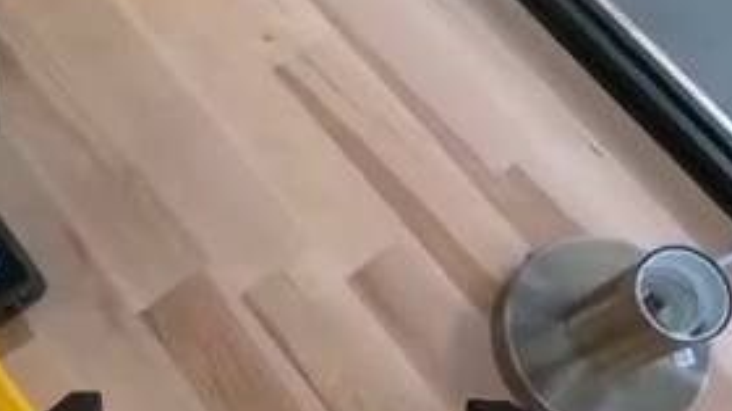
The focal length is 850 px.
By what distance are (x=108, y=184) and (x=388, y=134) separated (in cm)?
14.9

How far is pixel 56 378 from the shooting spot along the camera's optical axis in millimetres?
371

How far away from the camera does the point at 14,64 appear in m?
0.433

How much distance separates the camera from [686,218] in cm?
47.9

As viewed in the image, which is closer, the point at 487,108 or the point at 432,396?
the point at 432,396

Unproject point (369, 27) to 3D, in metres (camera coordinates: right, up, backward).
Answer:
(0.000, 0.098, -0.489)

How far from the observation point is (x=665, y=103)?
496mm

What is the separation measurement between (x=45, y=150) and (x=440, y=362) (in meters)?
0.224

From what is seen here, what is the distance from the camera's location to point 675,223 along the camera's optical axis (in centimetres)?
47.6

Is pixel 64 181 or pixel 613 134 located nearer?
pixel 64 181

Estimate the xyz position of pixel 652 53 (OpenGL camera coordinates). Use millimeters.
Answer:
(153, 81, -509)

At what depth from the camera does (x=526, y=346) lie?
416 millimetres

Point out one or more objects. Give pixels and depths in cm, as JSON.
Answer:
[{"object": "grey metal cone", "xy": [615, 339], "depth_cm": 38.9}]

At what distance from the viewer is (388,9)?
498 mm

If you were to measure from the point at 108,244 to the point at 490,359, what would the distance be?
0.194 m

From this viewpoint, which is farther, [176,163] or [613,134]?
[613,134]

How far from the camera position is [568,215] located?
0.466 meters

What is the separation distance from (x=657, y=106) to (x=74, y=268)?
12.58 inches
